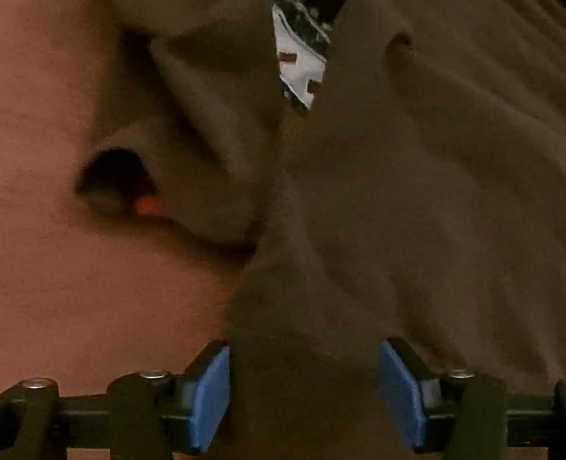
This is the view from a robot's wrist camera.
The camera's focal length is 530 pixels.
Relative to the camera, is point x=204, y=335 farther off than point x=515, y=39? no
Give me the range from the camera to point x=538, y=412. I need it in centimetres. From where the picture was taken, point x=538, y=412 is about 8.7 centimetres away.
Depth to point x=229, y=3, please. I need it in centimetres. The image puts point x=229, y=3 at a depth of 19.5 centimetres.
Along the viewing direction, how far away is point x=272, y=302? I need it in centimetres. Point x=272, y=302 lies at roughly 16.7 centimetres from the camera.
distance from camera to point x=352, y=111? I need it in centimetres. In this image, the depth of point x=352, y=111 is roughly 21.9 centimetres.
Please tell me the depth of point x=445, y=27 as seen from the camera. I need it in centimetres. In this image, the depth of point x=445, y=27 is roughly 27.7 centimetres.
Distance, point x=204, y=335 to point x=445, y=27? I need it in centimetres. Measured point to point, point x=204, y=335 and point x=445, y=27 are 21.3 centimetres apart.
